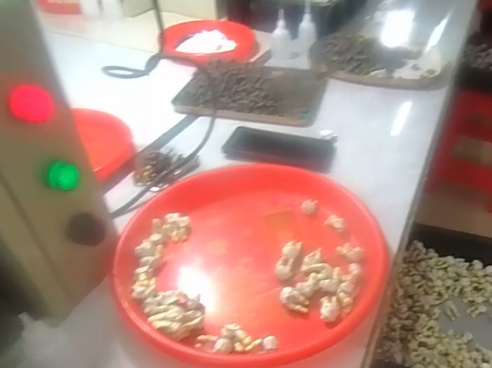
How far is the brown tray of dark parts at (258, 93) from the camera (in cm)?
77.5
